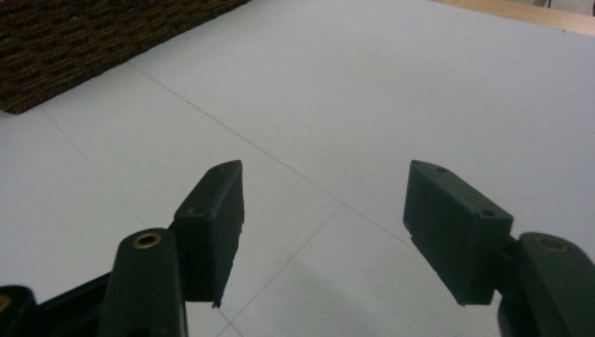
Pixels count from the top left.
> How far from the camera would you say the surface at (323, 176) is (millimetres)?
The surface at (323, 176) sits about 203 mm away.
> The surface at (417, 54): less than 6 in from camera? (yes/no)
No
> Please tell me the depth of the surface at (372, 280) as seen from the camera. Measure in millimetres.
Its depth is about 156 mm.
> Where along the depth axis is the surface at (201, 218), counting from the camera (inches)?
It's about 2.8 in away.
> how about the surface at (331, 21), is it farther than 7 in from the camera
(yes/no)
Yes
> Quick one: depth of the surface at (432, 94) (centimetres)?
24.8 cm from the camera.
